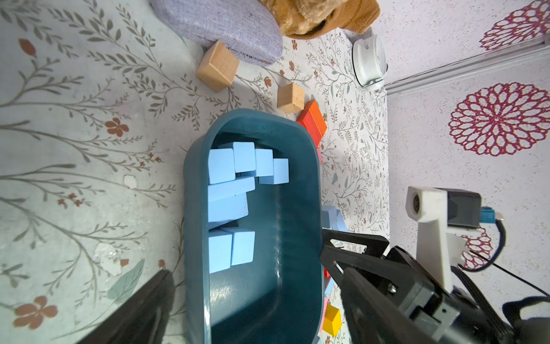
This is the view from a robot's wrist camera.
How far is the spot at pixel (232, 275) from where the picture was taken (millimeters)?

217 mm, roughly.

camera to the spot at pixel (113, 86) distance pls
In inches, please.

6.1 in.

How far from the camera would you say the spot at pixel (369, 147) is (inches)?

Close to 22.0 in.

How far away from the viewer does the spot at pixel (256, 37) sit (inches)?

The camera is 8.4 in from the spot at pixel (256, 37).

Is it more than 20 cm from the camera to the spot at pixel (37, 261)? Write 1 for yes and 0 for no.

0

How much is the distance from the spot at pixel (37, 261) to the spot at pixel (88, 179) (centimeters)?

Roughly 5.5 cm in a straight line.

